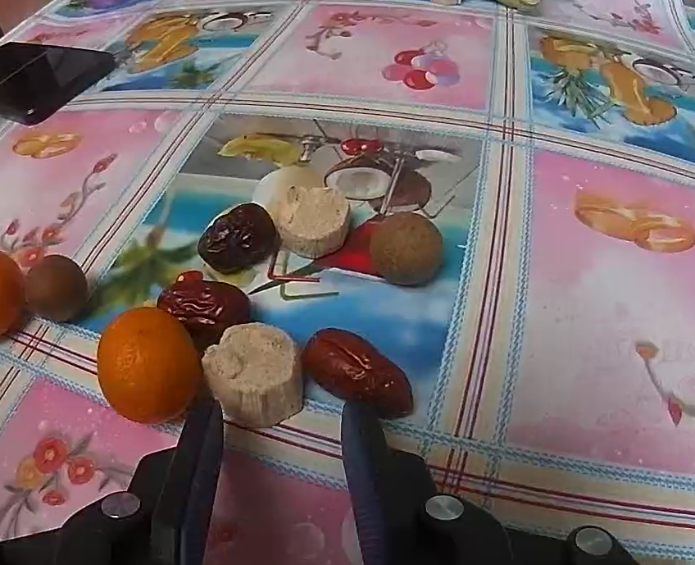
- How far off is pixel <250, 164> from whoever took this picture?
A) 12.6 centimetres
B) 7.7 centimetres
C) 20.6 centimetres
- C
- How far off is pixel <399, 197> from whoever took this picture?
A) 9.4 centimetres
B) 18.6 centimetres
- B
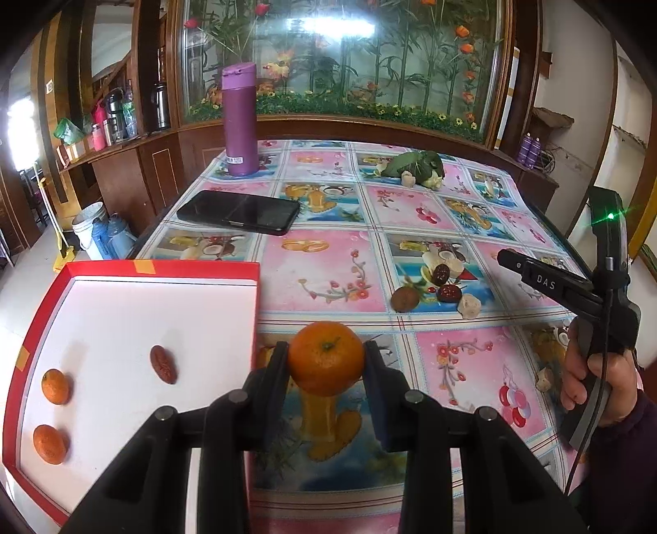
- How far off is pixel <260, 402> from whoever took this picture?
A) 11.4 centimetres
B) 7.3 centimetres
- B
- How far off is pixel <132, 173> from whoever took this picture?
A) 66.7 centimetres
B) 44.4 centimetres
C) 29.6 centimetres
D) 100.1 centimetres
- D
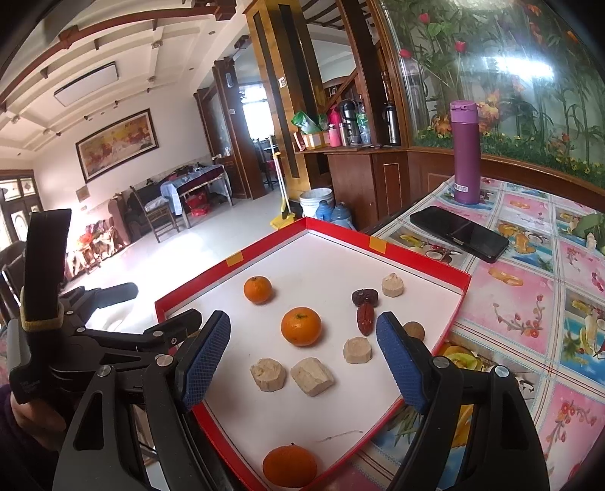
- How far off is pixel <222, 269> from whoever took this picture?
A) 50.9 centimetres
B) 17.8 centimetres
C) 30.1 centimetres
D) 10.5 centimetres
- C
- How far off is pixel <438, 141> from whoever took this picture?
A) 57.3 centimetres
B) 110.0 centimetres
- B
